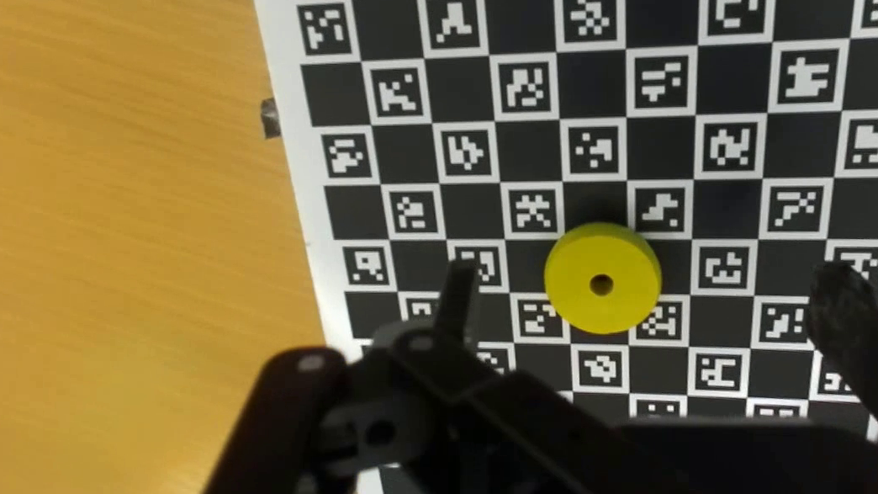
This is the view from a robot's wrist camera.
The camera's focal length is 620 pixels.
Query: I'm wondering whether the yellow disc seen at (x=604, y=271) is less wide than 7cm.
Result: yes
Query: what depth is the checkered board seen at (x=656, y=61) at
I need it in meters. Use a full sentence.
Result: Along the camera's viewing axis, the checkered board seen at (x=656, y=61) is 0.175m out.
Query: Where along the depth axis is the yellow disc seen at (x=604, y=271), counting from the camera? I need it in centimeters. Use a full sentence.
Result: The yellow disc seen at (x=604, y=271) sits 19.0cm from the camera.
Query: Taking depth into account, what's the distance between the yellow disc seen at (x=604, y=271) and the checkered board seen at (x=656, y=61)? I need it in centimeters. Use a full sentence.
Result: The 3D distance between the yellow disc seen at (x=604, y=271) and the checkered board seen at (x=656, y=61) comes to 6.5cm.
